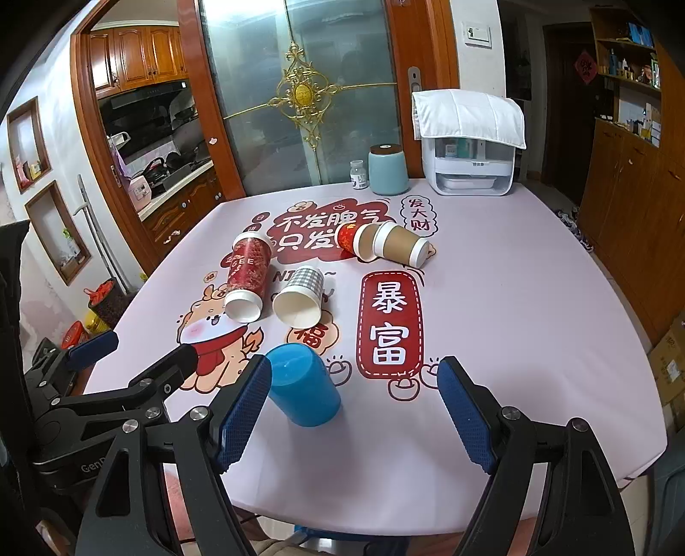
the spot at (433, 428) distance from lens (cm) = 26.3
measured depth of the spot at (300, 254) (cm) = 54.5
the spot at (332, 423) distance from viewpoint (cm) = 28.5
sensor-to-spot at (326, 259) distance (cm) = 51.7
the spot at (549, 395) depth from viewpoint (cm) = 25.5
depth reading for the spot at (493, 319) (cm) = 35.9
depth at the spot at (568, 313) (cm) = 33.6
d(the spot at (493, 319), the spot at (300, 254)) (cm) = 39.4
